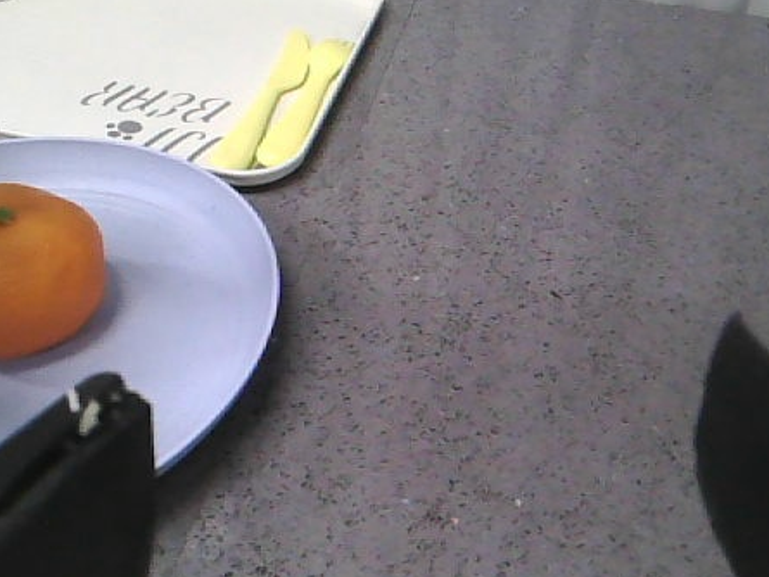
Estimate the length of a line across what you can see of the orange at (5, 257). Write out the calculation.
Physical span: about 7.0 cm
Opposite edges: (5, 183), (5, 358)
Span in the image = 358 - 183 = 175 px
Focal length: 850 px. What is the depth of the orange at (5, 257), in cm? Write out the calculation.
Distance from the camera = focal length * physical span / span in the image = 850 * 7.0 / 175 = 34.0 cm
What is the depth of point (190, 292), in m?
0.39
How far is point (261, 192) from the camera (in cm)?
45.7
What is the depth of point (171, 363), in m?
0.36
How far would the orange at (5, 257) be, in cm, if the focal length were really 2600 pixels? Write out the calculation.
Distance from the camera = focal length * physical span / span in the image = 2600 * 7.0 / 175 = 104.0 cm
